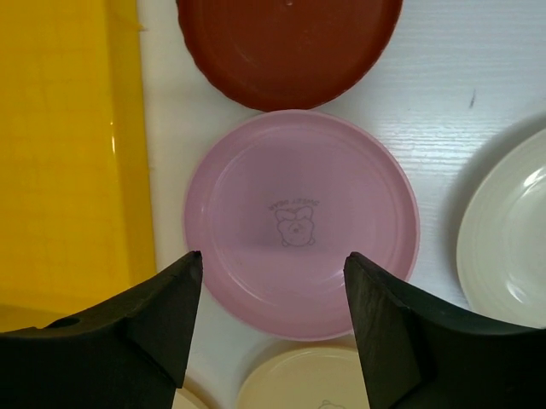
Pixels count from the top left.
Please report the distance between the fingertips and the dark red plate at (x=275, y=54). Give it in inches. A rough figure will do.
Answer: About 7 inches
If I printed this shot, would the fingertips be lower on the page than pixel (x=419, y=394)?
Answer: No
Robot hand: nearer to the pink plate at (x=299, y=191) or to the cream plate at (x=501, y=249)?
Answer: The pink plate
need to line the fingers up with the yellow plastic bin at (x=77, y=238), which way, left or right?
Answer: Left
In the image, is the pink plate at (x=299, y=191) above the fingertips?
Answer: Yes
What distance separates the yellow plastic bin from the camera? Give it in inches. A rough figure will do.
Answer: About 14 inches
